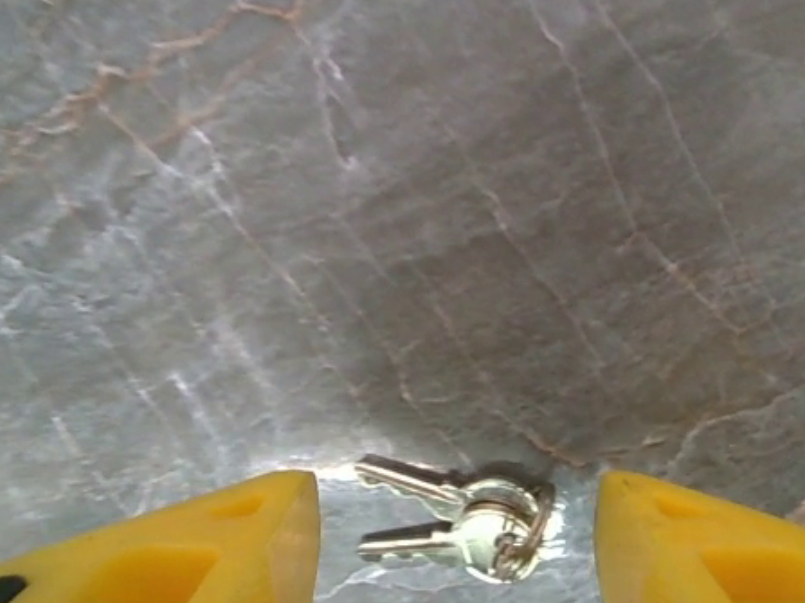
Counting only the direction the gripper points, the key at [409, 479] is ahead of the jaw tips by 0.015 m.
